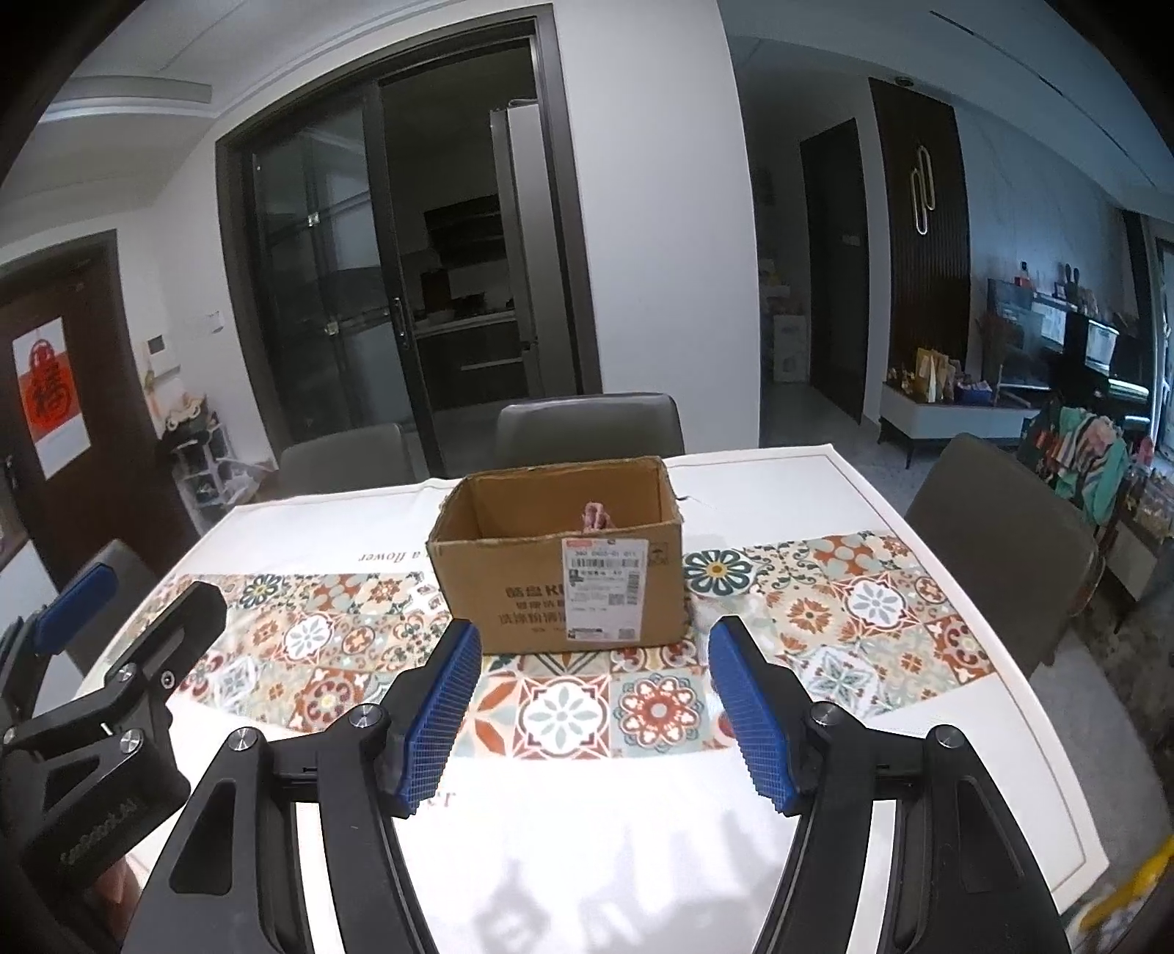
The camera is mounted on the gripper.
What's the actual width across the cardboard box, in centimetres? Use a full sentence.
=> The physical width of the cardboard box comes out to 22.3 cm.
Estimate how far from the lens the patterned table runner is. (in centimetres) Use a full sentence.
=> By my estimate, the patterned table runner is 44.5 cm from the camera.
